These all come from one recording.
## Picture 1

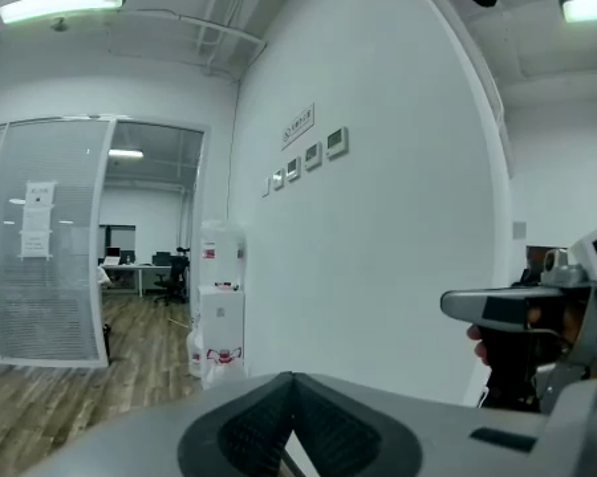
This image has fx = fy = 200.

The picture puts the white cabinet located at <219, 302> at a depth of 1.17 meters.
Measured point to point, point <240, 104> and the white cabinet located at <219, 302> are 1.91 meters apart.
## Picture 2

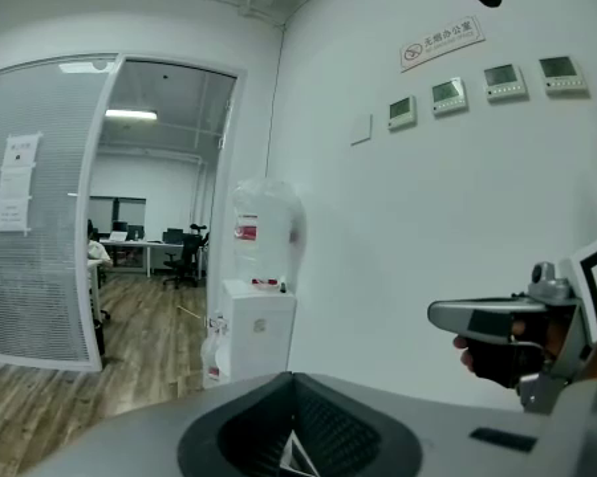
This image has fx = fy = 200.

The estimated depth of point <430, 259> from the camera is 0.41 meters.
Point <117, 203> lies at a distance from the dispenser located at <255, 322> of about 4.97 meters.
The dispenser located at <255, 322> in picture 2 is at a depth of 0.75 meters.
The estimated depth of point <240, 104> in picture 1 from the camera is 1.87 meters.
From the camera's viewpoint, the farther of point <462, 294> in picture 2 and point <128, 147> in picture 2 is point <128, 147> in picture 2.
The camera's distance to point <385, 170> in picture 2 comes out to 0.54 meters.
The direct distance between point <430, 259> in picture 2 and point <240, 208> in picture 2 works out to 0.68 meters.
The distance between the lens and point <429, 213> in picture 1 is 0.40 meters.
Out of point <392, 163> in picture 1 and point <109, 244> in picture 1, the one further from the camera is point <109, 244> in picture 1.
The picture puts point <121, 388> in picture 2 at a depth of 0.82 meters.
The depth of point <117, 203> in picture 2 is 3.62 meters.
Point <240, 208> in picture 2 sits 0.81 meters from the camera.
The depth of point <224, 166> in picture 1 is 1.91 meters.
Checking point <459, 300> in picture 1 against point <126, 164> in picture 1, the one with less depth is point <459, 300> in picture 1.
